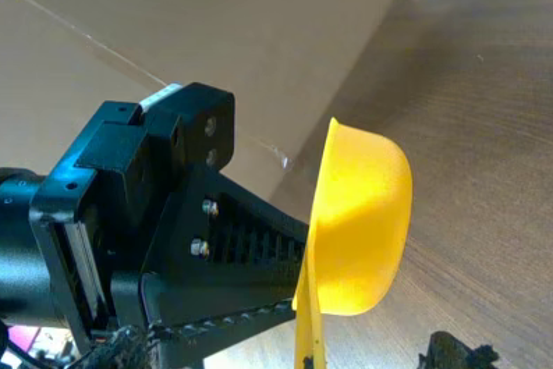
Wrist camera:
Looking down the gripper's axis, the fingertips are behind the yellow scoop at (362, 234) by 2 inches.
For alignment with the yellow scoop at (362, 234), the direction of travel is right.
